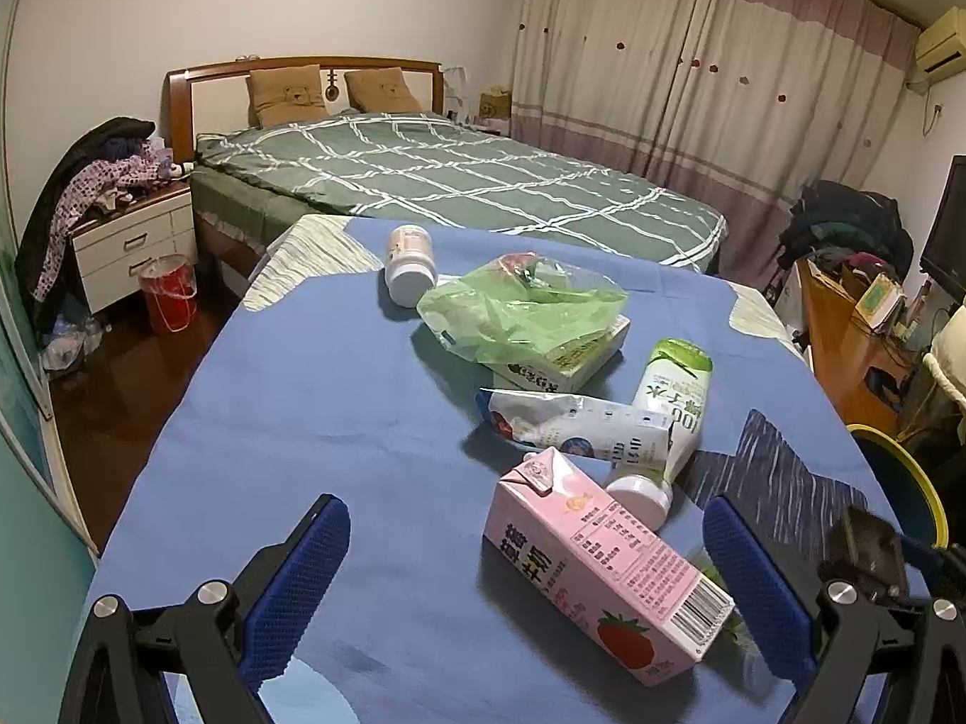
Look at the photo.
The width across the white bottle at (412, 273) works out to 1.8 inches.
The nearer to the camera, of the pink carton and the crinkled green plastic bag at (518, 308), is the pink carton.
